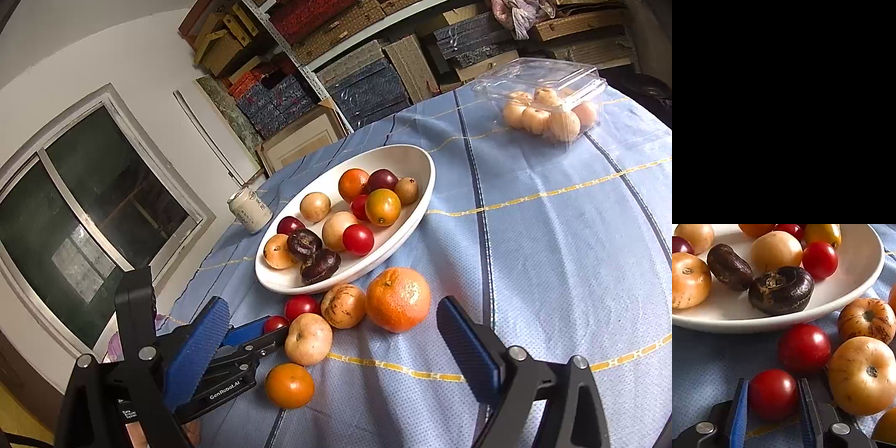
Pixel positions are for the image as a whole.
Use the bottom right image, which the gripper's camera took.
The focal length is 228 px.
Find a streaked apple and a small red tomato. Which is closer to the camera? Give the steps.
Streaked apple: pixel (867, 320), depth ≈ 13.8 cm
Small red tomato: pixel (772, 394), depth ≈ 11.1 cm
Compare the depths: 11.1 < 13.8
Closer to the camera: small red tomato
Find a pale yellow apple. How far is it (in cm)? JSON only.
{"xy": [863, 375], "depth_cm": 11.0}
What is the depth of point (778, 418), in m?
0.11
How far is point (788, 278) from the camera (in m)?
0.16
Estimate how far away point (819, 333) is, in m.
0.13
